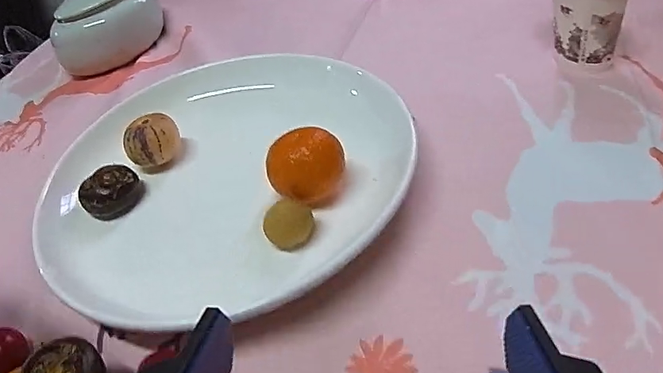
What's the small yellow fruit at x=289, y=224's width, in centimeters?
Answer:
around 2.8 cm
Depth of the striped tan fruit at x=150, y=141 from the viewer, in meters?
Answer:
around 0.309 m
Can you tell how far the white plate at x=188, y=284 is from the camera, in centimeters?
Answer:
around 25.6 cm
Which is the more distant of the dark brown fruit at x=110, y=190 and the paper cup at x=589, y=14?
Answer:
the paper cup
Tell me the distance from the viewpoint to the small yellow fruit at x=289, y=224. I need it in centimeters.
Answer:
around 25.8 cm
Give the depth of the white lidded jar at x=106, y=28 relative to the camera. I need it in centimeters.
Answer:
around 44.4 cm
